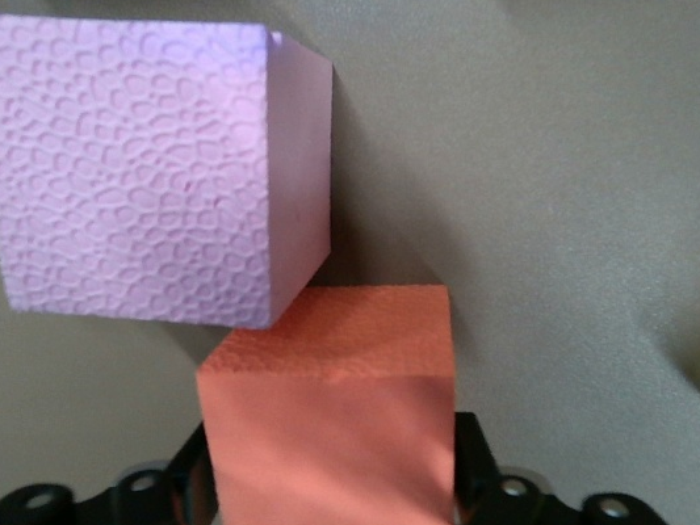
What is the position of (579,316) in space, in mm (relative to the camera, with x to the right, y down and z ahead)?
(75, 18, 162)

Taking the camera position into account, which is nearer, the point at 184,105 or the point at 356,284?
the point at 184,105

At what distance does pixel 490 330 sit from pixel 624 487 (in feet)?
0.260

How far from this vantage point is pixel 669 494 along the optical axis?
0.177 meters

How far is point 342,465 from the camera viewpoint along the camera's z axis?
119 mm

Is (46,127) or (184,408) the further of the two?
(184,408)

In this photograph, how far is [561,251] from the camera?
0.157 meters

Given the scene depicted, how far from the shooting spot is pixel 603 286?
0.158m

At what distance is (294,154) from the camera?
11.5cm

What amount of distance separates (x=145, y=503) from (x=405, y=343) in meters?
0.066

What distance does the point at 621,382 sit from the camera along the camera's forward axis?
16.7 centimetres

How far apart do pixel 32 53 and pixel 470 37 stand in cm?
10.7

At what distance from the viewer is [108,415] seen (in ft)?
0.660

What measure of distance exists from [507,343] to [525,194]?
0.050 metres

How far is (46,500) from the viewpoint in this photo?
0.108 m

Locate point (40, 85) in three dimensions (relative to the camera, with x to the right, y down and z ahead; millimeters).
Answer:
(-58, -33, 98)

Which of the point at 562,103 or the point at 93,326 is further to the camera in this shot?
the point at 93,326

